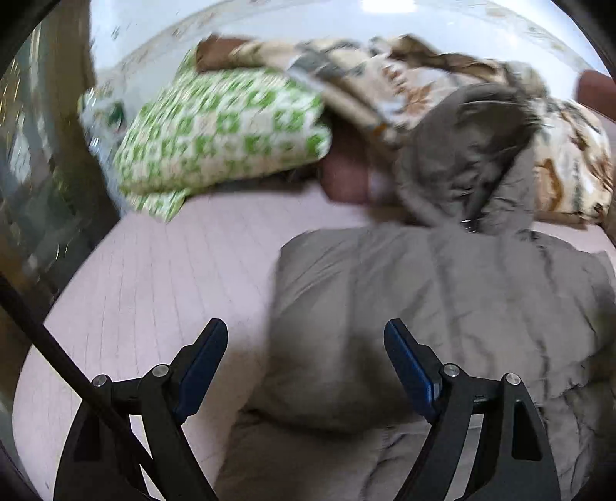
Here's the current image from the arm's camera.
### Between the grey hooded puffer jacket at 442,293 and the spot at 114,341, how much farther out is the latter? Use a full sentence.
How much farther the spot at 114,341 is than the grey hooded puffer jacket at 442,293 from the camera: 6.8 centimetres.

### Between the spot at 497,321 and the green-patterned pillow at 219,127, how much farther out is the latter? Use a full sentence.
How much farther the green-patterned pillow at 219,127 is than the spot at 497,321 from the camera: 18.8 centimetres.

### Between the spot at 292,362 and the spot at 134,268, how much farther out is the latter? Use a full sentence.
How much farther the spot at 134,268 is than the spot at 292,362 from the camera: 18.2 centimetres.

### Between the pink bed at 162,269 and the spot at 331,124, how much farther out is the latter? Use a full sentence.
How much farther the spot at 331,124 is than the pink bed at 162,269 from the camera: 5.5 centimetres.

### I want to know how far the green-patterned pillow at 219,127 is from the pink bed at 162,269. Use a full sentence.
The 3D distance between the green-patterned pillow at 219,127 and the pink bed at 162,269 comes to 23.8 centimetres.

